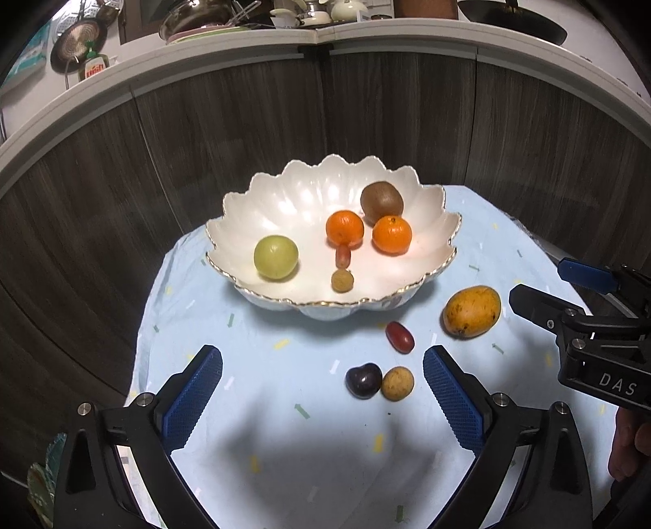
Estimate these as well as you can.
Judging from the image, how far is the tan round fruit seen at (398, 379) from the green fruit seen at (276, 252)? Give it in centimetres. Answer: 16.5 cm
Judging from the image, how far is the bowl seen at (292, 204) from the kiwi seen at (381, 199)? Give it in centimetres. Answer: 13.3 cm
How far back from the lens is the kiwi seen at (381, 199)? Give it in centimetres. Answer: 29.5 cm
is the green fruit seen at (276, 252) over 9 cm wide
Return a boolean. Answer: false
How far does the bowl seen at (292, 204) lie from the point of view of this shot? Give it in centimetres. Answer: 35.8 cm
